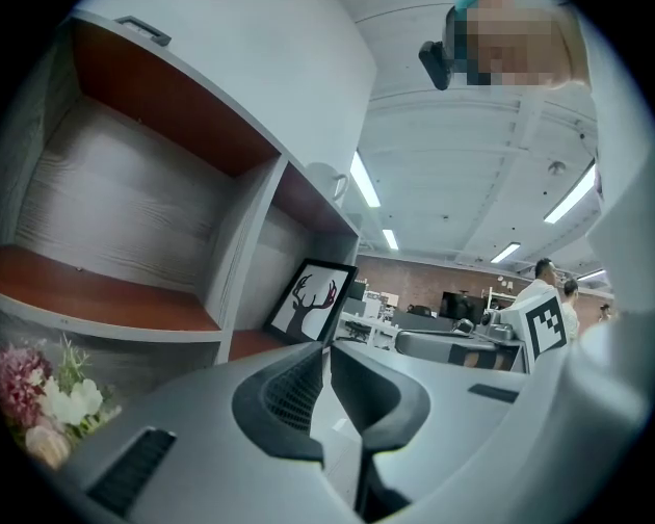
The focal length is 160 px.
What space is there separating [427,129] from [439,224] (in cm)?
221.7

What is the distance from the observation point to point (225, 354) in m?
0.134

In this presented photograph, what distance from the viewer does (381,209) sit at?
3.117m

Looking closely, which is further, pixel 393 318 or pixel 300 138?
pixel 393 318

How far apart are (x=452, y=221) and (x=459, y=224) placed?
0.164 m

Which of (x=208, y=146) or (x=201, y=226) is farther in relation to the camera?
(x=201, y=226)

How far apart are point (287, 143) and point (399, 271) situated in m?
5.075

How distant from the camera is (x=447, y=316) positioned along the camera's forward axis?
3727mm

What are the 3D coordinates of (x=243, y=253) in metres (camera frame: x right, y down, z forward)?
(-0.083, -0.009, 0.145)

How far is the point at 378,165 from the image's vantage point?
202.7 centimetres

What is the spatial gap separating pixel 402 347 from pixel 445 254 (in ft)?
16.449

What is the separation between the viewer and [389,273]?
4.861 meters

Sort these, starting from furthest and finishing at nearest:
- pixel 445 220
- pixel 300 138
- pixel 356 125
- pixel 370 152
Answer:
1. pixel 445 220
2. pixel 370 152
3. pixel 356 125
4. pixel 300 138

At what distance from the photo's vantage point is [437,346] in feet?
0.414

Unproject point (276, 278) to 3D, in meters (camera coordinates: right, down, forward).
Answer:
(-0.117, 0.037, 0.347)

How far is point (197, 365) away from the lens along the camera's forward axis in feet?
0.511

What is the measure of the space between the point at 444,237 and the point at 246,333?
4359mm

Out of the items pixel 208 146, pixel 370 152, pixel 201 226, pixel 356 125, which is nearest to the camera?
pixel 208 146

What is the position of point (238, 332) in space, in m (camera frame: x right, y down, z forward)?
(-0.173, 0.137, 0.268)

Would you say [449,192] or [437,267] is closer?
[449,192]

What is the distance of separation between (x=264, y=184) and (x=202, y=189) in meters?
0.133

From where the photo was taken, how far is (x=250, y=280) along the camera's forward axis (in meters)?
0.292

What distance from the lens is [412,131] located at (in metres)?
1.348
